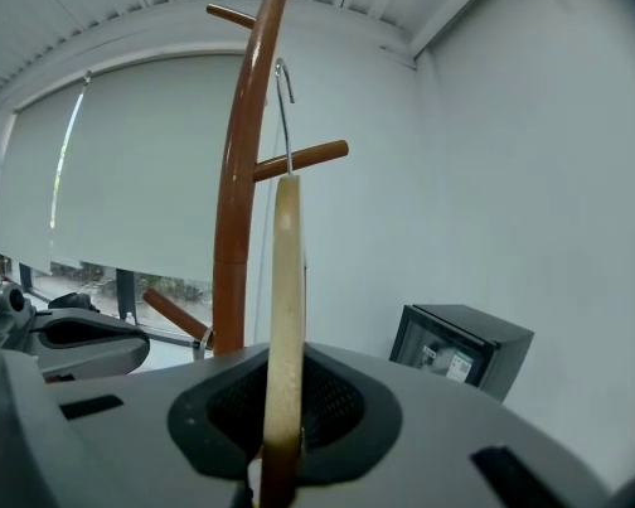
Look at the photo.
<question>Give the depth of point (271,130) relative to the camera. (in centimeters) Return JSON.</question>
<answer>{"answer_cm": 87.6}</answer>
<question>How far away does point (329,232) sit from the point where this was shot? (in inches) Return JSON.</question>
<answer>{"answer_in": 38.5}</answer>
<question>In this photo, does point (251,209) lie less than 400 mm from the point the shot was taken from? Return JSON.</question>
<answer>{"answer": true}</answer>
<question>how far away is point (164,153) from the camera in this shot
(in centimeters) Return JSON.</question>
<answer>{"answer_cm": 91.9}</answer>
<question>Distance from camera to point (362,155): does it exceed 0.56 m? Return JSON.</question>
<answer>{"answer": true}</answer>
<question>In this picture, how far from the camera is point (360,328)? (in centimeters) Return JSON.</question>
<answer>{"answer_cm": 107.2}</answer>
